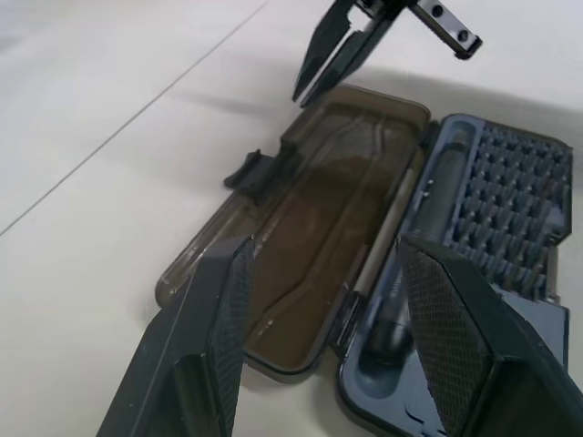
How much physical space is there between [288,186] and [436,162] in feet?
0.285

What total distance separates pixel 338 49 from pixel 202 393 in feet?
0.654

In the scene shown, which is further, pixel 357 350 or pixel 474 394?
pixel 357 350

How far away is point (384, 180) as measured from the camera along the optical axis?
0.219 metres

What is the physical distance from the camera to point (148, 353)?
0.060m

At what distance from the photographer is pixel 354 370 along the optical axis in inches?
5.65

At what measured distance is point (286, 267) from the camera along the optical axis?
0.592 feet

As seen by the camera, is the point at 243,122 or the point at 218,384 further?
the point at 243,122

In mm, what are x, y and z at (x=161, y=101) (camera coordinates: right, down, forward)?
(-105, -96, 292)

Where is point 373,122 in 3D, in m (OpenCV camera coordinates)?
(0.058, -0.069, 0.256)

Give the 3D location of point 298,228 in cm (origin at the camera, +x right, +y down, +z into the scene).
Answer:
(0.4, 0.5, 19.6)

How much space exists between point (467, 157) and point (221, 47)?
256 millimetres

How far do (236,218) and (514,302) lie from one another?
144 millimetres

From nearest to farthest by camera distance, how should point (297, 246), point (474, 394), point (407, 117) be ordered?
point (474, 394) → point (297, 246) → point (407, 117)

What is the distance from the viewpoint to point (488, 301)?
6.7cm

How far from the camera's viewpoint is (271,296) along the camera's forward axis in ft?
0.560

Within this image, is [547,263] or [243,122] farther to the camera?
[243,122]

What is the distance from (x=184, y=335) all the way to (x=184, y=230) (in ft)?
0.494

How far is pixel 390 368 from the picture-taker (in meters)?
0.143

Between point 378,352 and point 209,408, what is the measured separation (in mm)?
98

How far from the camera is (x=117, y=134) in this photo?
266 mm

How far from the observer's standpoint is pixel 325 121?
25.7 centimetres

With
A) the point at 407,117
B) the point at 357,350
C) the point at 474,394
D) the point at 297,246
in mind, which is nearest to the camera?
the point at 474,394
